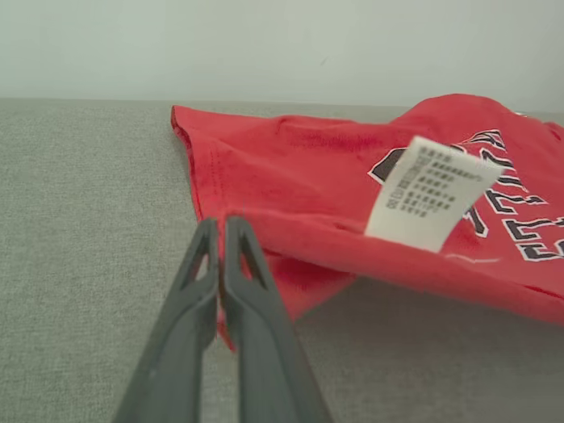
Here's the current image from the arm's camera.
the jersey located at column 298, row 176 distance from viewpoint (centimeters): 27.0
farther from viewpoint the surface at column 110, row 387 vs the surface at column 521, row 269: surface at column 521, row 269
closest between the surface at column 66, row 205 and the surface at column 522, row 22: surface at column 66, row 205
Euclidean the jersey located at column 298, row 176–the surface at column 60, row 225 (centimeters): 15.4
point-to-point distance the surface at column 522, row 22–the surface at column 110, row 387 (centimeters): 69.9
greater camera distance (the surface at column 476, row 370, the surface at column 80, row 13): surface at column 80, row 13
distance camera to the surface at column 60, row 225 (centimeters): 21.8
